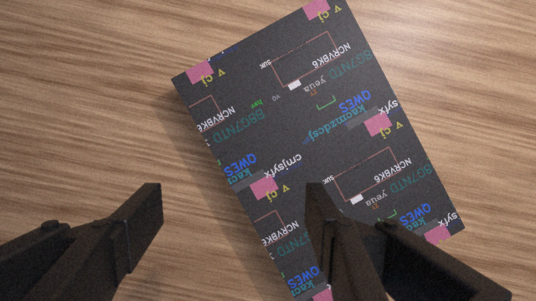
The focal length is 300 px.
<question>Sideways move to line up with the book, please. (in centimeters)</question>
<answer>Just about 5.6cm right.</answer>
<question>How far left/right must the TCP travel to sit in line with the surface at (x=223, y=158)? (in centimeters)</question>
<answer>1.6cm left, approximately.</answer>
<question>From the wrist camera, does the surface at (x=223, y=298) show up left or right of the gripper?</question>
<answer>Should be left.</answer>
